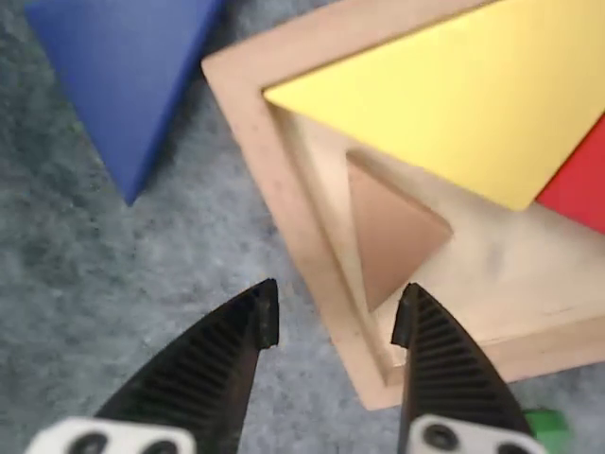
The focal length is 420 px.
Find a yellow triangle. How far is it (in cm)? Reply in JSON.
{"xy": [473, 95], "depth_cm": 9.2}
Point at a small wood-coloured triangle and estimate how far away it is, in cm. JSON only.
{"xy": [388, 228], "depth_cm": 11.2}
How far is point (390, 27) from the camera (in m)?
0.087
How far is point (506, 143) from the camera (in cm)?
9.7
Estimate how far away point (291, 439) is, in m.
0.168
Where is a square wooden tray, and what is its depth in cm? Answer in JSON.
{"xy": [275, 161], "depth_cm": 10.1}
